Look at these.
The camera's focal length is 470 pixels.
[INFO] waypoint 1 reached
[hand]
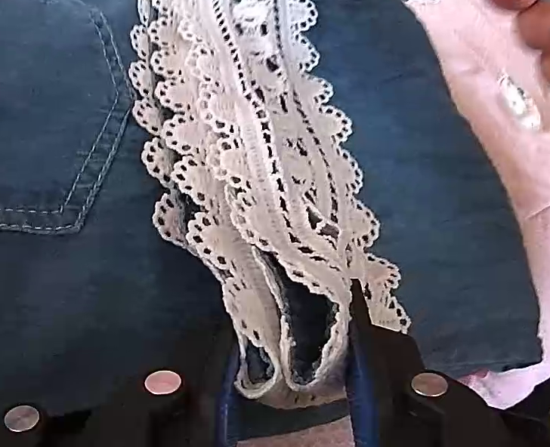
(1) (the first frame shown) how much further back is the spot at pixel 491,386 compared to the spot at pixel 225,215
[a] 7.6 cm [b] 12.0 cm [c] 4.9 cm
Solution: a
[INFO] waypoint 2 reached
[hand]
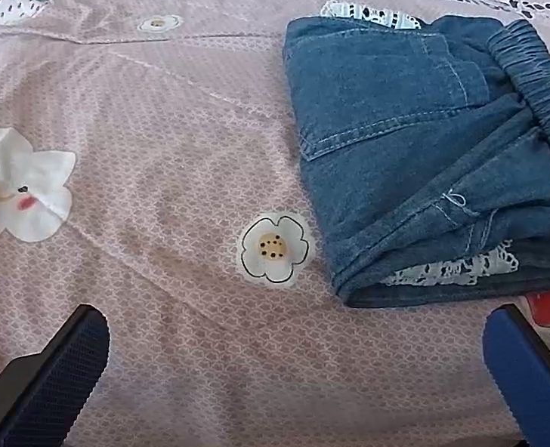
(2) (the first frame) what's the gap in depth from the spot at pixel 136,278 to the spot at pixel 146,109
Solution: 2.7 cm
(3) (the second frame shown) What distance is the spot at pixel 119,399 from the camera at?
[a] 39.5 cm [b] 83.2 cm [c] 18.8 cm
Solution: c
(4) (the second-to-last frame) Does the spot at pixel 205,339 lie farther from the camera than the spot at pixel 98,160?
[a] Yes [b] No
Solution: b
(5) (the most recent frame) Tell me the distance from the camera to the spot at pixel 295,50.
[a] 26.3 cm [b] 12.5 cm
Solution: a
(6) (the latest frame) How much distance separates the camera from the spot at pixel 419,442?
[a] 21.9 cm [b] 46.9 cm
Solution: a
